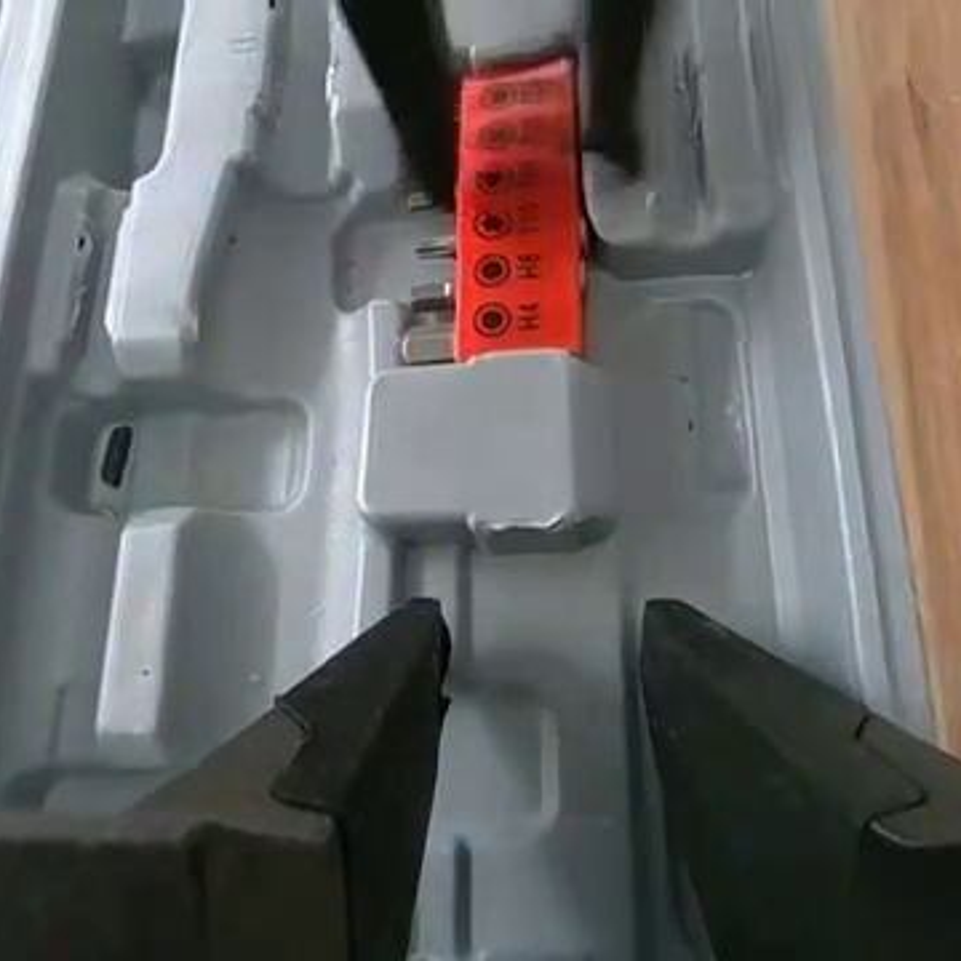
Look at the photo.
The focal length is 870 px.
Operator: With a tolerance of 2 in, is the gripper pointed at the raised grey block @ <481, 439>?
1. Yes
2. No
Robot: 1
